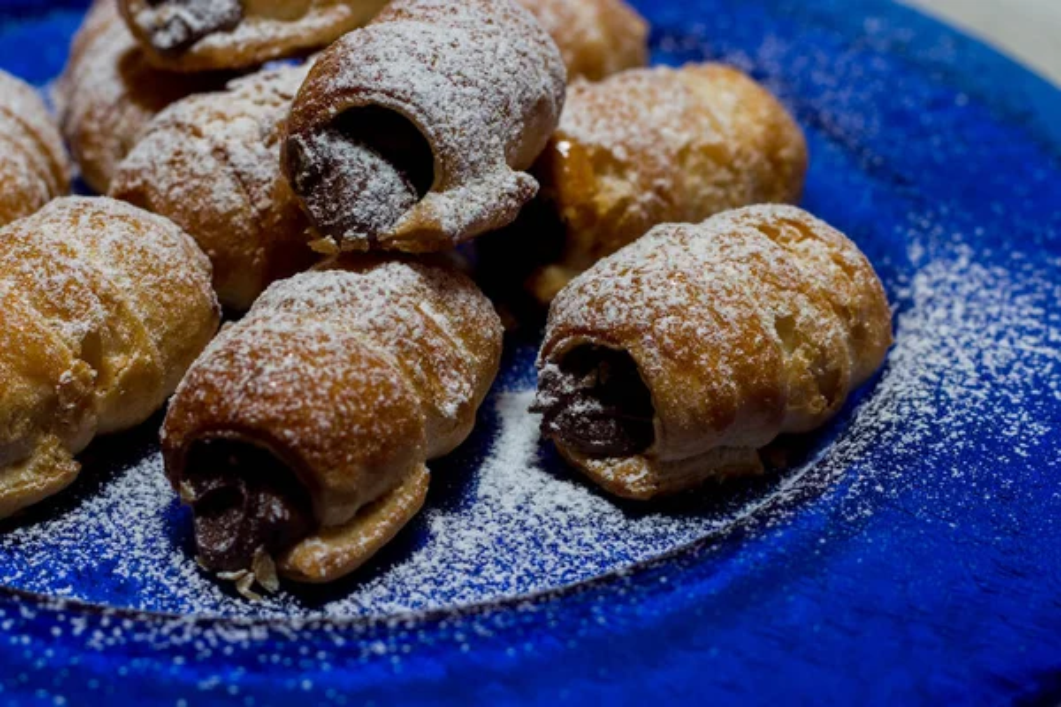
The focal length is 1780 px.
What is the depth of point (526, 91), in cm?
32.9
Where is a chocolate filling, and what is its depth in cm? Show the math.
Location: (363, 174)
Endpoints: (306, 204), (425, 140)
Apparent size = √((425 - 306)² + (204 - 140)²) = 135 px
Physical size ≈ 2.4 cm
Distance = focal length · physical size / apparent size = 1780 · 2.4 / 135 = 31.6 cm
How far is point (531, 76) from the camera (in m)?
0.33
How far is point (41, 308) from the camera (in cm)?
30.7
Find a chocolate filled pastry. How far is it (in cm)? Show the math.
Location: (708, 347)
Endpoints: (541, 428), (874, 273)
Apparent size = √((874 - 541)² + (428 - 273)²) = 367 px
Physical size ≈ 6.6 cm
Distance = focal length · physical size / apparent size = 1780 · 6.6 / 367 = 32.0 cm
